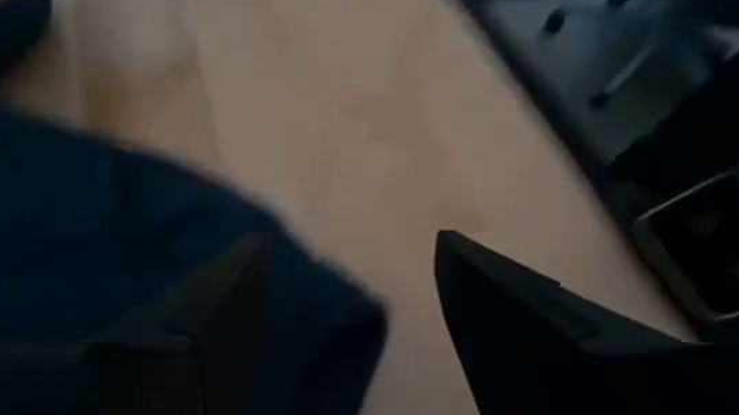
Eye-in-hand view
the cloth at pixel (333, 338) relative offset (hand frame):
Left by 0.3 inches, down by 1.7 inches and forward by 0.8 inches.
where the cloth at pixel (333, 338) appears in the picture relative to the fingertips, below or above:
Below.
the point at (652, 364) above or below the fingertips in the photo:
Below.
